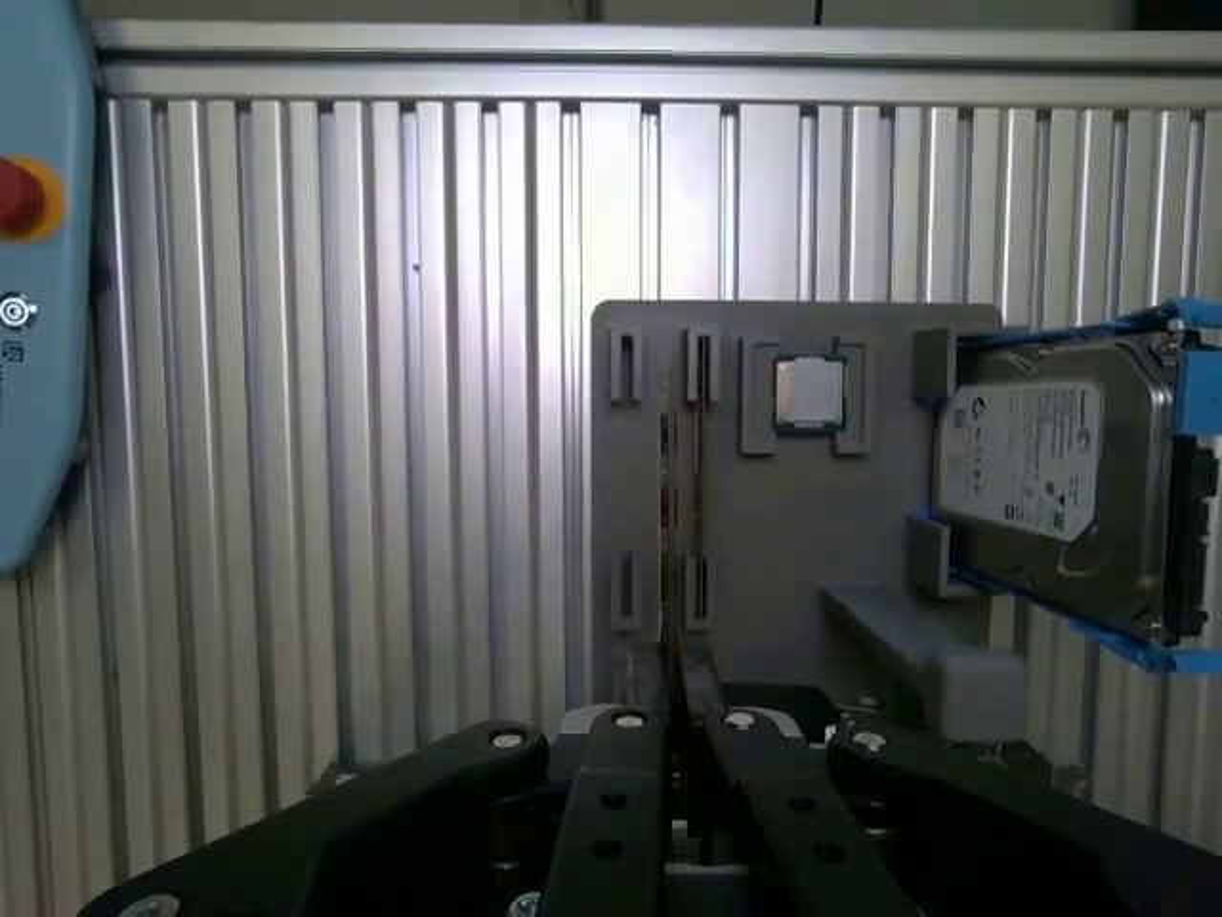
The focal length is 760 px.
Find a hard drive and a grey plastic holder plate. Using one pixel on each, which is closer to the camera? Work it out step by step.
Hard drive: at (1072, 491), depth: about 27.3 cm
Grey plastic holder plate: at (808, 514), depth: about 37.8 cm
Depths: 27.3 < 37.8
Closer: hard drive
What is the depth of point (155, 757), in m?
0.39
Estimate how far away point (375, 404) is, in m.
0.38
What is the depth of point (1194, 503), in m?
0.23
